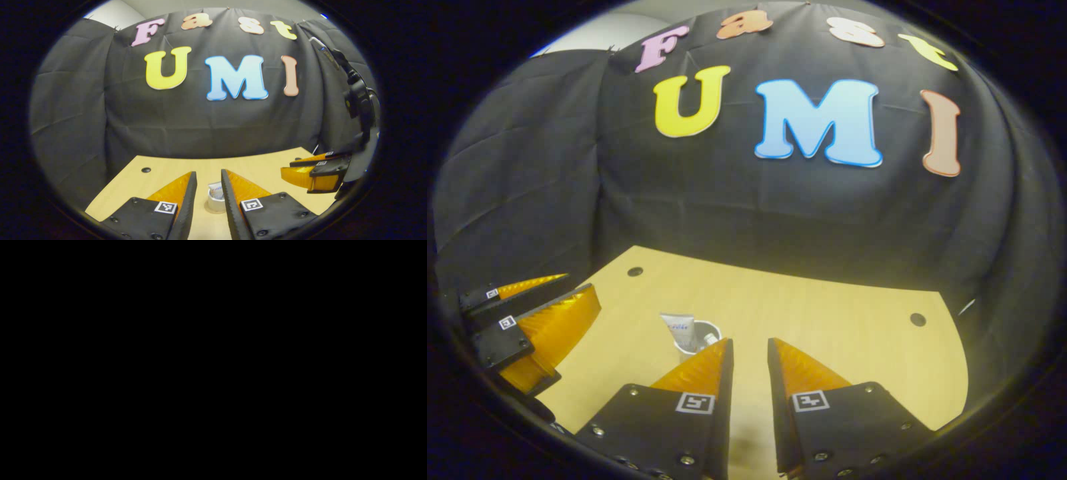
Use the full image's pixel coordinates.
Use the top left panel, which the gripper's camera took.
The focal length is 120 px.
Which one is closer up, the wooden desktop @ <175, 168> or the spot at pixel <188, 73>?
The wooden desktop @ <175, 168>

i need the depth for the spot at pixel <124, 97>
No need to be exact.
About 66cm

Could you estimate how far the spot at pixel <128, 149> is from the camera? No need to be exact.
About 74cm

